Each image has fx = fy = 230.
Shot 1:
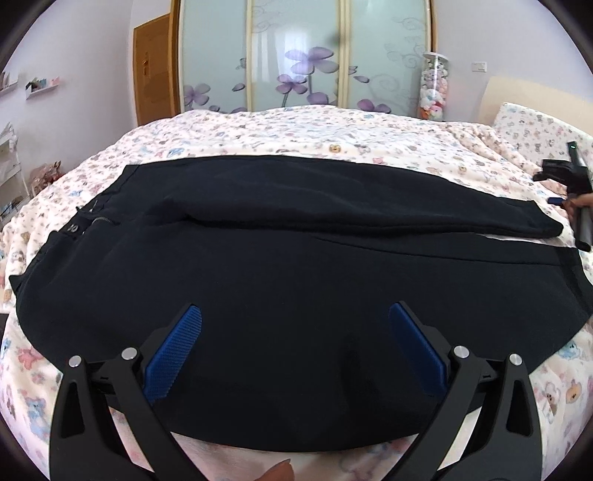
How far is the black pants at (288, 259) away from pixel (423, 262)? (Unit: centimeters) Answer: 12.4
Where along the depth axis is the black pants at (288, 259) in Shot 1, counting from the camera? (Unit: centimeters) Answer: 18.4
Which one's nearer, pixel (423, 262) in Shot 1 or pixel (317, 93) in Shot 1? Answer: pixel (423, 262) in Shot 1
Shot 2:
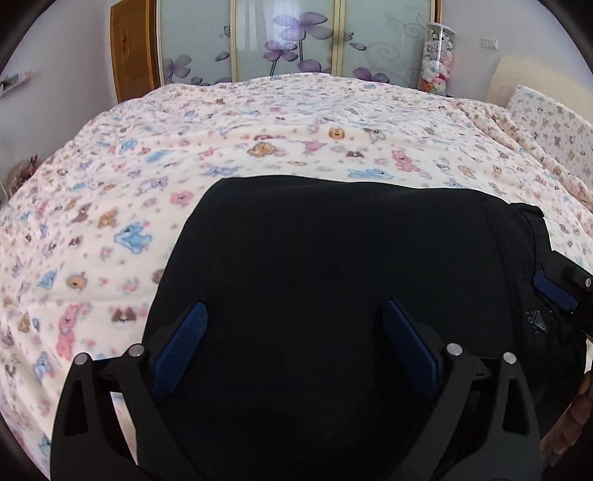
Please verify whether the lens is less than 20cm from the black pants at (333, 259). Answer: Yep.
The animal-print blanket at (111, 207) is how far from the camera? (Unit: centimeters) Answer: 20.4
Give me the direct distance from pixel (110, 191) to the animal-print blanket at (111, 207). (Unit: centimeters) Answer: 4.8
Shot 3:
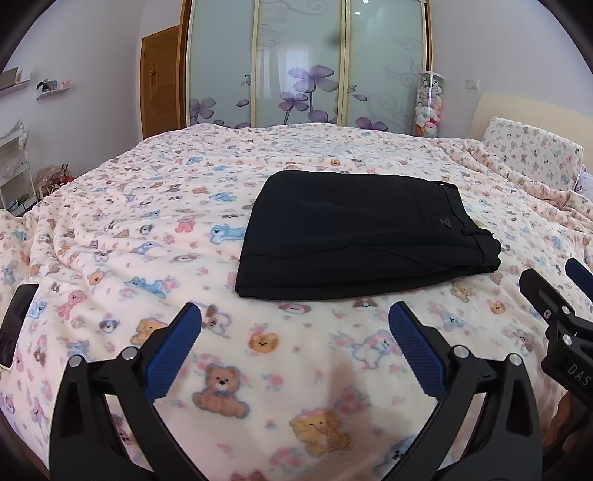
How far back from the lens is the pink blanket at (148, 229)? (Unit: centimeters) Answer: 27.4
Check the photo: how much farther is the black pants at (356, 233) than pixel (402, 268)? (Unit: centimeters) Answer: 3.0
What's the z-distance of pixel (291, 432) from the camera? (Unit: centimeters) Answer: 9.2
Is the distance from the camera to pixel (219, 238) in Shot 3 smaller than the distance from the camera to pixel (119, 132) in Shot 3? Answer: Yep.
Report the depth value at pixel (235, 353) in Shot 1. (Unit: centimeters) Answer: 12.2
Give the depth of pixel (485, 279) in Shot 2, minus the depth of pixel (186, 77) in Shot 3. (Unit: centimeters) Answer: -157.5
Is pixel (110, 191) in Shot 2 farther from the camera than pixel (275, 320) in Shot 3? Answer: Yep.
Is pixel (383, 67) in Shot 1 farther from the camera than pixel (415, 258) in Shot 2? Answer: Yep.
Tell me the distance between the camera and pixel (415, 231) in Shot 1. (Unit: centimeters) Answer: 22.1
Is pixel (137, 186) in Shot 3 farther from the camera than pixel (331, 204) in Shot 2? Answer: Yep.
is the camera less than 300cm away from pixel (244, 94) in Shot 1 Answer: Yep.
